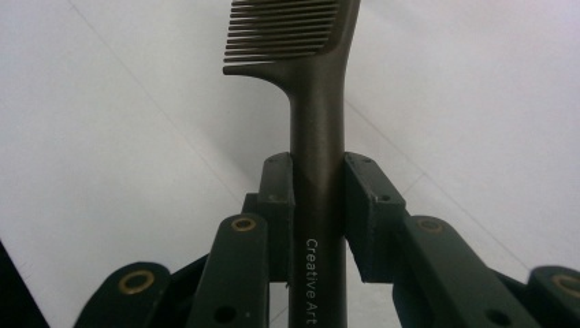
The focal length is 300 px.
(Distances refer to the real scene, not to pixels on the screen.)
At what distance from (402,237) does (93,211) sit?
166mm

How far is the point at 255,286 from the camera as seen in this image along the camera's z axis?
0.05 meters

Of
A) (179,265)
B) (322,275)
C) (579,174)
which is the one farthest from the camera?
(579,174)

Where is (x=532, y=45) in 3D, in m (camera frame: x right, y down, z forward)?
(0.173, -0.084, 0.210)

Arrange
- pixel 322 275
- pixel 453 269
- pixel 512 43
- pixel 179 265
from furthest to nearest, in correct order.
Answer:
pixel 512 43, pixel 179 265, pixel 322 275, pixel 453 269

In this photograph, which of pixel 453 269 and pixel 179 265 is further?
pixel 179 265

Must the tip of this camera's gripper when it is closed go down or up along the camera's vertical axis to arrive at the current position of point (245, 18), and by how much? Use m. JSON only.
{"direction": "up", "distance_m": 0.053}

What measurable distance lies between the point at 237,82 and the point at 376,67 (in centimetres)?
9.4

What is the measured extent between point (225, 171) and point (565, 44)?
254 millimetres

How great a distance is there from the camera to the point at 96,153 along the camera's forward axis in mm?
176

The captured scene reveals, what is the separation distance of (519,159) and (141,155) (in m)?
0.23

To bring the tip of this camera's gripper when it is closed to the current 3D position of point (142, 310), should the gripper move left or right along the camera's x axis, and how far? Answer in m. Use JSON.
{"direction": "left", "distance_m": 0.034}

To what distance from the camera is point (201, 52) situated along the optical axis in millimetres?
203

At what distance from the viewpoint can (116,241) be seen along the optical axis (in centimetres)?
15.9

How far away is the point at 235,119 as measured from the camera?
18.5cm

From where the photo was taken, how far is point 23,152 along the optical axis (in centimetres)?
17.5

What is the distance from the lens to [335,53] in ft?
0.29

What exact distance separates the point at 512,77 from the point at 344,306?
0.671ft

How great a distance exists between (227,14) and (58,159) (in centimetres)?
14.6

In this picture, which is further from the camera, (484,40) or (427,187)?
(484,40)

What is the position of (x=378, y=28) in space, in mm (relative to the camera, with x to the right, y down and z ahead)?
(64, -98, 213)

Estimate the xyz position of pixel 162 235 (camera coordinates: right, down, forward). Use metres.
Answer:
(-0.069, 0.039, 0.161)

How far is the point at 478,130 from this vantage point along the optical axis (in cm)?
18.6

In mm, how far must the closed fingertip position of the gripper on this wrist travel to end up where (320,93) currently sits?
36

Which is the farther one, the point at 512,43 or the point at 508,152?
the point at 512,43

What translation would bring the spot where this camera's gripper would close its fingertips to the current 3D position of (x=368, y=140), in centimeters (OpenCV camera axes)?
(4.0, -2.1, 7.0)

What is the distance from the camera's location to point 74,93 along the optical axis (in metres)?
0.19
